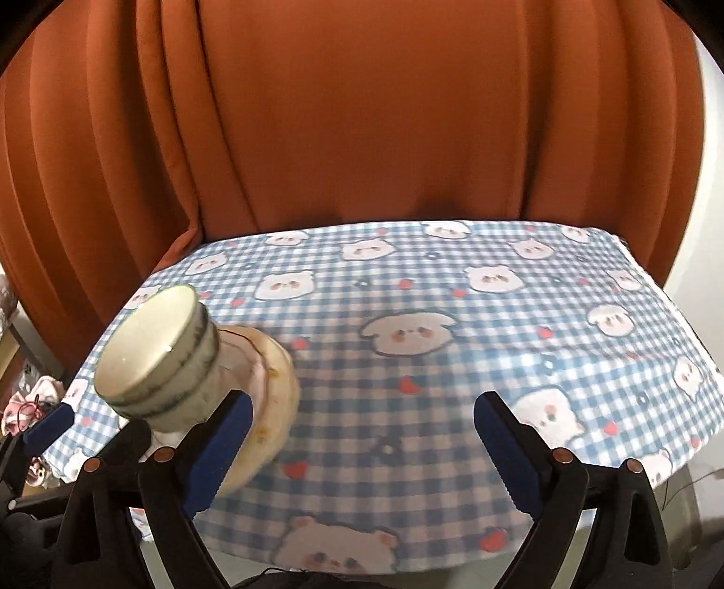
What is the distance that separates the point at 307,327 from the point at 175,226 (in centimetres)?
52.7

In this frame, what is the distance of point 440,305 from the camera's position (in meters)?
0.39

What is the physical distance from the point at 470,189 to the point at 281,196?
39.5 centimetres

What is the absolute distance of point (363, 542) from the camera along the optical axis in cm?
16.4

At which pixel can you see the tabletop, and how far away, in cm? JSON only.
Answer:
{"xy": [459, 345], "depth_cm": 32.5}

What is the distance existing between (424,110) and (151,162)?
2.022 feet

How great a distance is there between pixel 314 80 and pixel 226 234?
39.3cm

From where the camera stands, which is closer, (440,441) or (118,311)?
(440,441)

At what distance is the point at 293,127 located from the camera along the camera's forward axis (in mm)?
473

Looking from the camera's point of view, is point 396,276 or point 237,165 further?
point 237,165

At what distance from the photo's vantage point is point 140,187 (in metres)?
0.50

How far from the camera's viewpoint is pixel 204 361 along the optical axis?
18.7cm

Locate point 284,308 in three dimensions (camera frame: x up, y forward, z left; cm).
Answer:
(-2.0, 40.3, 11.1)

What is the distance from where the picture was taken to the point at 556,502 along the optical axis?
0.04 m

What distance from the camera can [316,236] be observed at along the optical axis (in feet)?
1.93

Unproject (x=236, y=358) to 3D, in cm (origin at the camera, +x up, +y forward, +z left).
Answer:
(-6.4, 27.4, 13.0)

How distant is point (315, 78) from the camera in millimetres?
411

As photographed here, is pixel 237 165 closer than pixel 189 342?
No
